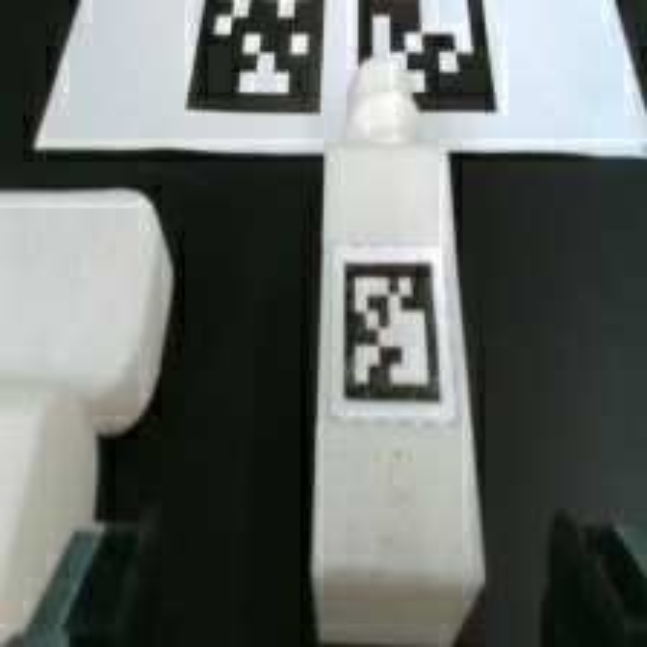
<question>Which object lies further away from the lens, the long white chair leg near (391, 348) or the marker board near (275, 73)?</question>
<answer>the marker board</answer>
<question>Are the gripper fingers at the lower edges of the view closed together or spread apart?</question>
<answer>Spread apart.</answer>
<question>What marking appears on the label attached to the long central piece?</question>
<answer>The label bears a black and white square-block pattern resembling a fiducial marker.</answer>
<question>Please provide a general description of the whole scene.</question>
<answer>A long white piece with a narrower rounded tip lies on a black surface, pointing towards a white sheet printed with coded patterns. Another bulky white object is partly visible at the left. Dark gripper fingers appear at the two lower corners.</answer>
